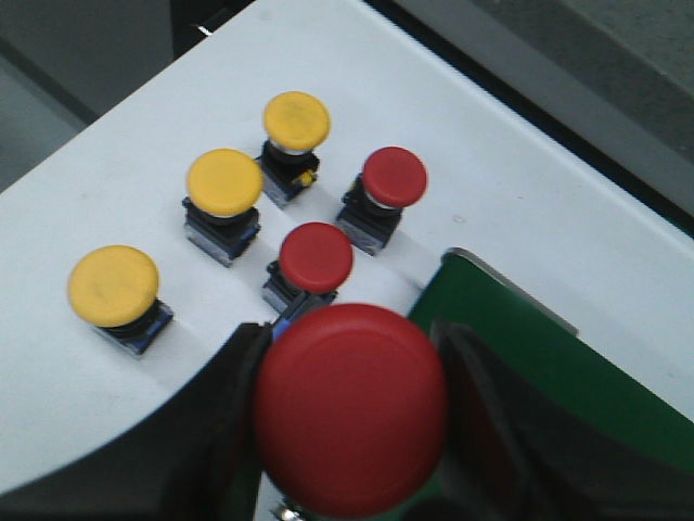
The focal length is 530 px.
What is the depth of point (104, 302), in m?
0.24
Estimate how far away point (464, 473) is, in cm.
9.7
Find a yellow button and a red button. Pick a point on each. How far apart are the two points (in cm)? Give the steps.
Yellow button: pixel (114, 281), depth ≈ 24.0 cm
Red button: pixel (350, 402), depth ≈ 10.0 cm
Difference across the image ≈ 10.6 cm
Depth difference = 24.0 − 10.0 = 14.0 cm
Straight-line distance = √(difference across the image² + depth difference²) = √(10.6² + 14.0²) = 17.6 cm
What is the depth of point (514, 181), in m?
0.41
